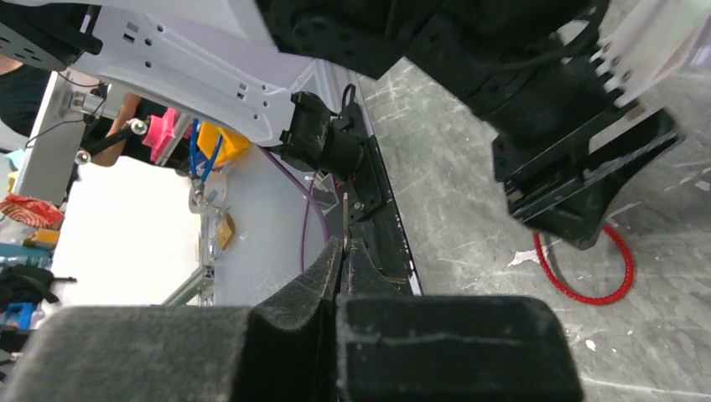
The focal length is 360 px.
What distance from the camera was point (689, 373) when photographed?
24.0 centimetres

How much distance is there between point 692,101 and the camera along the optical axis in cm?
27.7

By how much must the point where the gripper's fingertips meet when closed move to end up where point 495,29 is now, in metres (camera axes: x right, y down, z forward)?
(0.069, -0.099, 0.021)

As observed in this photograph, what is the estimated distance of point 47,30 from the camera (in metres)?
0.255

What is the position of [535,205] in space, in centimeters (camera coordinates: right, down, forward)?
(11.0, 0.4, 23.1)

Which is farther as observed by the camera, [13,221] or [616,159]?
[13,221]

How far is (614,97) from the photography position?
0.195 metres

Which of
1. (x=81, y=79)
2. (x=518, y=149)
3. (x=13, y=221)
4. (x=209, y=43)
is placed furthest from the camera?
(x=13, y=221)

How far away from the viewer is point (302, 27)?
17.9cm

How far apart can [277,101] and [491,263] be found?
0.931 feet

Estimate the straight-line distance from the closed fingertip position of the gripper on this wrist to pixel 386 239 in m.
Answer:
0.318

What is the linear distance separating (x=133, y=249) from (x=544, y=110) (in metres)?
2.866

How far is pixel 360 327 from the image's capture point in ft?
0.106

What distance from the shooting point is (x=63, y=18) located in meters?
0.262

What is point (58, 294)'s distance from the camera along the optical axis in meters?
2.095

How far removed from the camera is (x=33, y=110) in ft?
4.064

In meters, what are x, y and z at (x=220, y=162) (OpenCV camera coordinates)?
(-0.339, -0.088, 0.873)

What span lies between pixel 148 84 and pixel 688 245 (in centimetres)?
45.2

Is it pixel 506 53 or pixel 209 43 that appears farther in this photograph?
pixel 209 43

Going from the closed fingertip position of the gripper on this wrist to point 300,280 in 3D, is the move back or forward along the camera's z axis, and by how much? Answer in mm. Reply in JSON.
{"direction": "back", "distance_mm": 51}

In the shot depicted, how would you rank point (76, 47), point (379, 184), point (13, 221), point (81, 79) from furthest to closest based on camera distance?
point (13, 221) > point (81, 79) > point (379, 184) > point (76, 47)

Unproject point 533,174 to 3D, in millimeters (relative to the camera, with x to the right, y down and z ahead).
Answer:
(110, -16, 232)

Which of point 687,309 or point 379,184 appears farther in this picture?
point 379,184

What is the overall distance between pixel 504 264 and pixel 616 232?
0.097m

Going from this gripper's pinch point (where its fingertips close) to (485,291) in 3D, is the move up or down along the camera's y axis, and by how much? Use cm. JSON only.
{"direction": "down", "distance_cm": 7.1}

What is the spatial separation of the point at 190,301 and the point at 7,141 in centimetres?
286.1

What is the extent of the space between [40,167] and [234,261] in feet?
1.436
